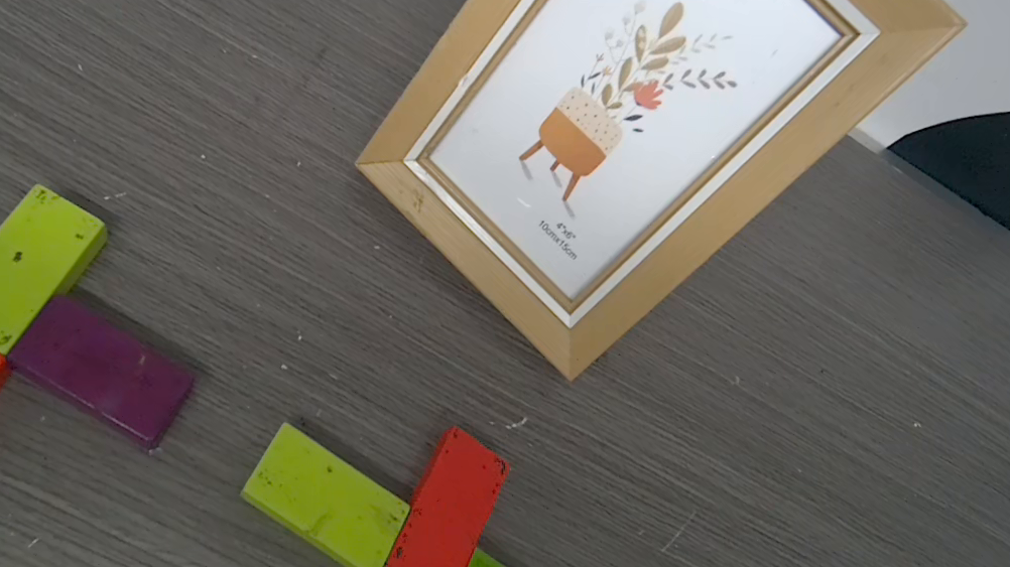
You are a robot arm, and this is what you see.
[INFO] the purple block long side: 6.0cm
